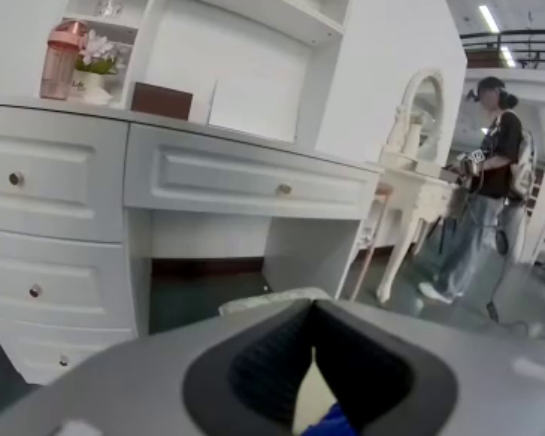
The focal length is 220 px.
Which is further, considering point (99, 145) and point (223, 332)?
point (99, 145)

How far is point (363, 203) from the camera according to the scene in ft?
1.977

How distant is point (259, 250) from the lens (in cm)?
127.6

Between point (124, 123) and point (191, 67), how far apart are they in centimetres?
64.8

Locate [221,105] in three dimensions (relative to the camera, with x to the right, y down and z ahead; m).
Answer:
(-0.226, -0.468, 0.875)

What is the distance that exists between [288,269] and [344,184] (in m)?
0.600

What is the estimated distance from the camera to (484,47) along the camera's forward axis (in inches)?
93.10

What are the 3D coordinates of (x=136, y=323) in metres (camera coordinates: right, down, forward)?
(-0.332, 0.259, 0.503)

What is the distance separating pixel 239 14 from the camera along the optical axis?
2.390ft

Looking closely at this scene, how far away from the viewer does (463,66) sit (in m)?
1.399

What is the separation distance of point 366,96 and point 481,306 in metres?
1.759

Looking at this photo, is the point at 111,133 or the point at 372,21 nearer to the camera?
the point at 111,133

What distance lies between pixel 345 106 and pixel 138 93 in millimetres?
995

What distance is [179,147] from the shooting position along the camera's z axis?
0.371m

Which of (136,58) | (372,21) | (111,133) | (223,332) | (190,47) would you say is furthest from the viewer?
(372,21)

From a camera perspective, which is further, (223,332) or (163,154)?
(163,154)

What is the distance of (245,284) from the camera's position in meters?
1.198

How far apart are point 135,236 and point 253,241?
778 mm

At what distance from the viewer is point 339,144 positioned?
1.186 m

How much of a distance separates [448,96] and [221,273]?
227.0cm

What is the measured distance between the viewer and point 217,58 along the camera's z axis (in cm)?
79.7

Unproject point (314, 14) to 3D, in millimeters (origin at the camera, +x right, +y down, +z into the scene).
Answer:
(133, -763, 630)

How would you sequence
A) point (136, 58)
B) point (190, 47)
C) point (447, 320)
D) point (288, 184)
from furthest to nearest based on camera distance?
point (447, 320)
point (190, 47)
point (136, 58)
point (288, 184)
